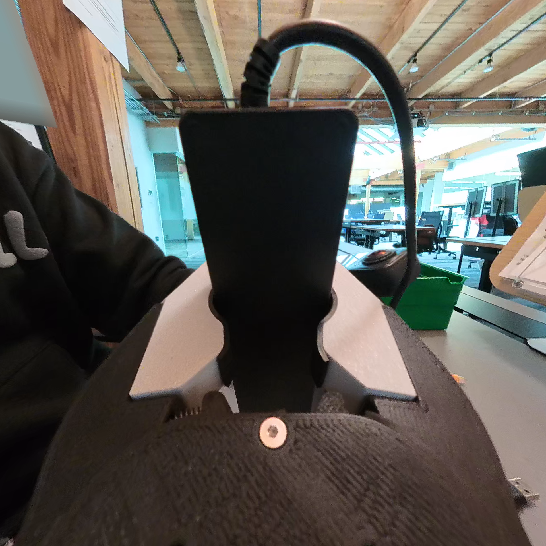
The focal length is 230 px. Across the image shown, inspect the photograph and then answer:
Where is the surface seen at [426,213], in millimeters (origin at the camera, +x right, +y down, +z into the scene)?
(2656, -1023, 3952)

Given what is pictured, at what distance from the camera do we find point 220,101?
4653 millimetres

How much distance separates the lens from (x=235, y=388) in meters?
0.114

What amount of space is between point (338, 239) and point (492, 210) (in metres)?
3.206

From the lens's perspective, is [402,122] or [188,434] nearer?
[188,434]

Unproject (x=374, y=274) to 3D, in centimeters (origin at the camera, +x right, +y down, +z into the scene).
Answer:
(7.1, 0.1, 16.0)

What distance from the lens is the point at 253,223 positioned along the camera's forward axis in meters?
0.072

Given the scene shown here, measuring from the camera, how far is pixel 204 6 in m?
2.501

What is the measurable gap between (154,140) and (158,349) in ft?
20.495

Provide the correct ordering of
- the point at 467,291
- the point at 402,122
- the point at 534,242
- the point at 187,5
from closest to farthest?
the point at 402,122, the point at 534,242, the point at 467,291, the point at 187,5

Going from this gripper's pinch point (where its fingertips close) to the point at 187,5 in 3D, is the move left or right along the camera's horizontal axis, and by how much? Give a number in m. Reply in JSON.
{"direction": "left", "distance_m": 1.036}

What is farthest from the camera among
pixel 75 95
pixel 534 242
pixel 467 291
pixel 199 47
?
pixel 199 47

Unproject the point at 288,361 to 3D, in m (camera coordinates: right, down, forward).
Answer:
(0.007, 0.040, 0.104)

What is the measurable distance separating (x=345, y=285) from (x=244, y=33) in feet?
15.207

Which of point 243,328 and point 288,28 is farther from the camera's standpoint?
point 243,328

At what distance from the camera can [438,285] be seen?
1.262 ft

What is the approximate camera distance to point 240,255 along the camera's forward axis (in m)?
0.078

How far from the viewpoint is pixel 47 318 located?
0.985 feet

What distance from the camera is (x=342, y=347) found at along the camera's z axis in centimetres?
7.3

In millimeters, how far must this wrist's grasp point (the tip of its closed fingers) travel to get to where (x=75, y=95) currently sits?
951

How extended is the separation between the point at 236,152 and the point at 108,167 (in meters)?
0.913

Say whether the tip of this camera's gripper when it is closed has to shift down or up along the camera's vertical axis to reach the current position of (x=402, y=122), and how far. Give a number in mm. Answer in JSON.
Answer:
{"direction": "up", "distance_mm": 33}

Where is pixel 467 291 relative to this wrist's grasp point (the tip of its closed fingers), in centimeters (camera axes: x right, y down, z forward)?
(52.8, 6.6, 46.9)

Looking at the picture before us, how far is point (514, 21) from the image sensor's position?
2777 millimetres

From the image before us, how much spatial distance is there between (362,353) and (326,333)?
1.3 centimetres

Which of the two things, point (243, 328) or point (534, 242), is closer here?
point (243, 328)

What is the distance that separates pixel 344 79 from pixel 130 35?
3551mm
